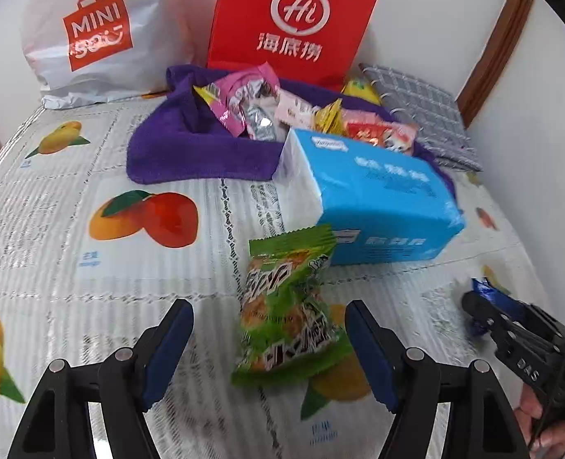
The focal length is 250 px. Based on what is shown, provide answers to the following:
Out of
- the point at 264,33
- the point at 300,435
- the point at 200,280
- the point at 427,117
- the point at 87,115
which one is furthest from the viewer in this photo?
the point at 427,117

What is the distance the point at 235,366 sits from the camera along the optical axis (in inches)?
4.64

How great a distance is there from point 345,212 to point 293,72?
30.4cm

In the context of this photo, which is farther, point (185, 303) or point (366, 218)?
point (366, 218)

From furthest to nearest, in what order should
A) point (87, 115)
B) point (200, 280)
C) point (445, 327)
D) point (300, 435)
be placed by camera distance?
point (87, 115) → point (445, 327) → point (200, 280) → point (300, 435)

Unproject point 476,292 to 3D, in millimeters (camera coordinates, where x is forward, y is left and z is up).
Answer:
(162, -166, -51)

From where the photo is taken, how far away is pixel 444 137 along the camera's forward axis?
0.440 meters

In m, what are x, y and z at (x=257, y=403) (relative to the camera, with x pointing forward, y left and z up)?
(0.106, 0.012, -0.088)

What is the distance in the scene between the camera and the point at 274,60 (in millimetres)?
315

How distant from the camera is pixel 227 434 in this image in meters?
0.091

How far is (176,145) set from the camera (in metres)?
0.173

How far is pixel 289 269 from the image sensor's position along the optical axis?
11.1cm

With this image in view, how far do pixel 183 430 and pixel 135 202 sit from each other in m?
0.155

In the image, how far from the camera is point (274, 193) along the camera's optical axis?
0.695 ft

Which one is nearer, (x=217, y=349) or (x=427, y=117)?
(x=217, y=349)

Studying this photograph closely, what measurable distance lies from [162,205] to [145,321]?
8.9 cm

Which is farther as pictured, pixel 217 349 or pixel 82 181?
pixel 82 181

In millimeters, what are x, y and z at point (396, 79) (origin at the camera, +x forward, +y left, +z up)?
(428, -246, 318)

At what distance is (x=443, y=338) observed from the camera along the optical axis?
0.163m

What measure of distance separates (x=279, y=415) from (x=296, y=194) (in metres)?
0.135

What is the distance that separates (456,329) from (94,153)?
14.66 inches

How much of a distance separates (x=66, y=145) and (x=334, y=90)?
39.3cm

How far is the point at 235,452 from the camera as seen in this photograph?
85 millimetres
